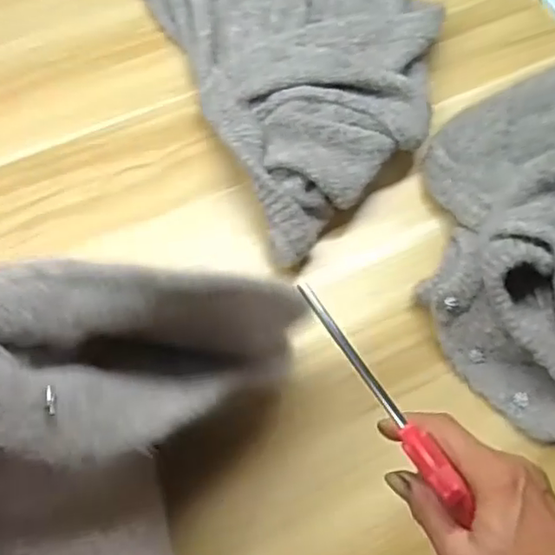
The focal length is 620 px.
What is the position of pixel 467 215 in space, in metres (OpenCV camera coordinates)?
(0.201, -0.066, 0.658)

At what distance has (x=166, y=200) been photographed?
2.273 feet

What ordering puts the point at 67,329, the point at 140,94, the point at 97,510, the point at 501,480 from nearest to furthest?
the point at 501,480
the point at 67,329
the point at 97,510
the point at 140,94

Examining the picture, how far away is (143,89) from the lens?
777mm

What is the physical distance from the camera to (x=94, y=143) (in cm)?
72.9

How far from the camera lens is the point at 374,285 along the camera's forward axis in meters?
0.673

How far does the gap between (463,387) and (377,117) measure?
29.3 cm

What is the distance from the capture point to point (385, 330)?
0.656m

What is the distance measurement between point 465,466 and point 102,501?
0.271 m

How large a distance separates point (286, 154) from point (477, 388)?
0.996ft

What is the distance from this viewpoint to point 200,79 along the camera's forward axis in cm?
72.0

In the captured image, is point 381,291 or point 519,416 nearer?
point 519,416

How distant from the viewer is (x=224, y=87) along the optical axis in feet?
2.291

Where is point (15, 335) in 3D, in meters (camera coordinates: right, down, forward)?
(-0.155, 0.034, 0.363)

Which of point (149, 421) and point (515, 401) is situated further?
point (515, 401)

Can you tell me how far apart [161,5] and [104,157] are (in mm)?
224

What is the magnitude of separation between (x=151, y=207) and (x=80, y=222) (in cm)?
7.9

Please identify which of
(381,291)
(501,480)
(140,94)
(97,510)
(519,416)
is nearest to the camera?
(501,480)

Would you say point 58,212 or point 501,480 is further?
point 58,212

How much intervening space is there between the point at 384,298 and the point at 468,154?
0.660 ft

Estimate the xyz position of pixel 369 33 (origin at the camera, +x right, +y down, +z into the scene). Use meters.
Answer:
(0.105, -0.278, 0.698)

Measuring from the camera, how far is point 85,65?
0.790 m

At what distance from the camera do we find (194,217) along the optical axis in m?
0.702
